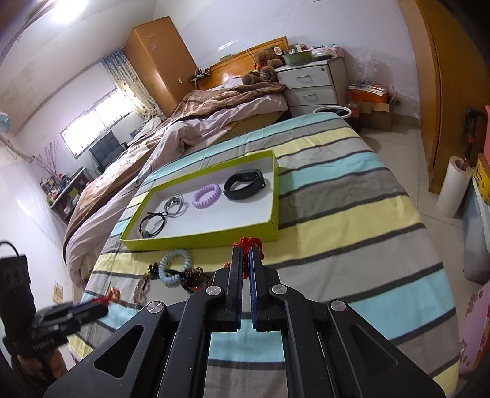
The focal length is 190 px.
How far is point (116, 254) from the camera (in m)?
0.315
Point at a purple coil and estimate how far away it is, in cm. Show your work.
Location: (213, 188)
Edge pixels: (193, 205), (219, 187)
Size in the image = √((219 - 193)² + (205 - 187)²) = 32 px
True size ≈ 5.3 cm
Distance from the camera = focal length × true size / size in the image = 190 × 5.3 / 32 = 31.5 cm
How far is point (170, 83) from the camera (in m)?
1.951
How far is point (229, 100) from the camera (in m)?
1.123
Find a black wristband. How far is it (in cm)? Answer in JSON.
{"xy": [254, 176], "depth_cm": 29.1}
